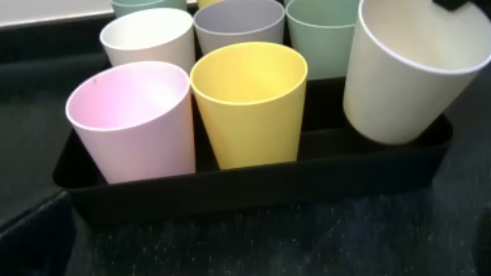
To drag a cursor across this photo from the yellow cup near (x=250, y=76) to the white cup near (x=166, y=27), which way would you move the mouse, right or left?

left

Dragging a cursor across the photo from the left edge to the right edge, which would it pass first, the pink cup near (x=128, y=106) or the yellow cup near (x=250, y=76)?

the pink cup

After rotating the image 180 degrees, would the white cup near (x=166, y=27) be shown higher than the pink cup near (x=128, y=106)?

no

